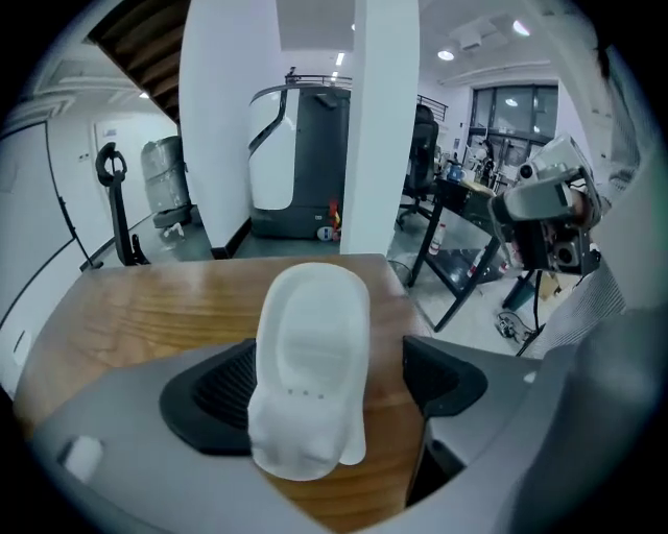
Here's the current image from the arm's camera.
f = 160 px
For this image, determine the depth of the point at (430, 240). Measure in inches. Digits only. 39.7
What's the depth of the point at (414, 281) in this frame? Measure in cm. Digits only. 116.0
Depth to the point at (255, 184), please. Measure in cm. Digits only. 96.8
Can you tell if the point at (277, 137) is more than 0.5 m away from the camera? yes
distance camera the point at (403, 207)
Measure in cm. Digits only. 169.4
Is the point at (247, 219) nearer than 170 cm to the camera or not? yes
